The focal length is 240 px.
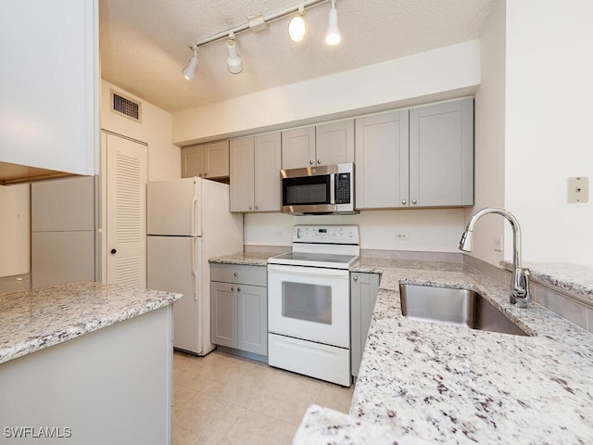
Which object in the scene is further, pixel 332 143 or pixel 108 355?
pixel 332 143

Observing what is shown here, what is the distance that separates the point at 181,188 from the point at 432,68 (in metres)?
2.33

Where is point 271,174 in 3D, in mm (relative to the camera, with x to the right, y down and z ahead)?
(-248, -482, 2434)

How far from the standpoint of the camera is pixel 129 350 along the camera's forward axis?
94cm

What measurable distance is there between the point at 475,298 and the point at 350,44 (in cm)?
185

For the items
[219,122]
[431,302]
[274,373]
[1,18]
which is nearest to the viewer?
[1,18]

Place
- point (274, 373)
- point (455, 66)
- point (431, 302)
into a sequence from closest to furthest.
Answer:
point (431, 302)
point (455, 66)
point (274, 373)

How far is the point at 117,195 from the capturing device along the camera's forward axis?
226 cm

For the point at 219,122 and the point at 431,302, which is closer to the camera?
the point at 431,302

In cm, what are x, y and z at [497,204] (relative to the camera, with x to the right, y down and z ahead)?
(114, -10, 138)

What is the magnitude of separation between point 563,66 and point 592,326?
48.1 inches

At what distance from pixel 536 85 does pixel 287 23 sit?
1.46 m

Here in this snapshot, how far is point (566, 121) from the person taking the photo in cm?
117

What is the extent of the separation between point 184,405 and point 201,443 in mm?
374

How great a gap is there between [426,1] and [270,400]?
109 inches

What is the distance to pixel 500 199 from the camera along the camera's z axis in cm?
133

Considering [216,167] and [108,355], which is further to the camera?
[216,167]

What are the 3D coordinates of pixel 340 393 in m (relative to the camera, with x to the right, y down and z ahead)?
(0.33, 1.29, 1.82)

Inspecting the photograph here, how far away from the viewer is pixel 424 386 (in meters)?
0.50

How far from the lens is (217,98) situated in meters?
2.50

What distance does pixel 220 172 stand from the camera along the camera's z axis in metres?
2.67

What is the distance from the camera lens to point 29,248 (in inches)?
55.7

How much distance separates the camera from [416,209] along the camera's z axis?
7.29ft
